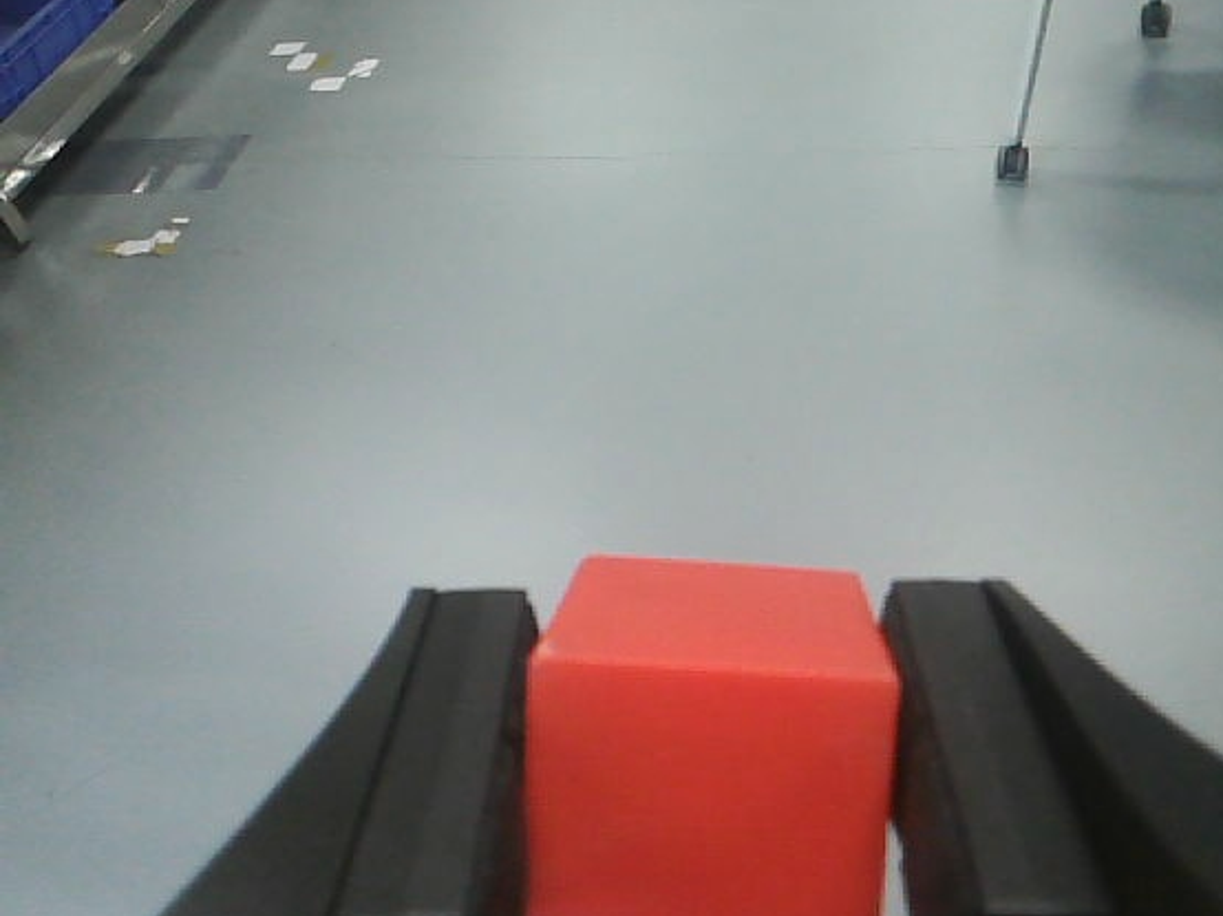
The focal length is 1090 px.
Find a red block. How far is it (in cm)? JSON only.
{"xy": [714, 703], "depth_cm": 10.1}
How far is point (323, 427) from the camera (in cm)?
148.0
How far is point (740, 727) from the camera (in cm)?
10.2
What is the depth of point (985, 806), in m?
0.090
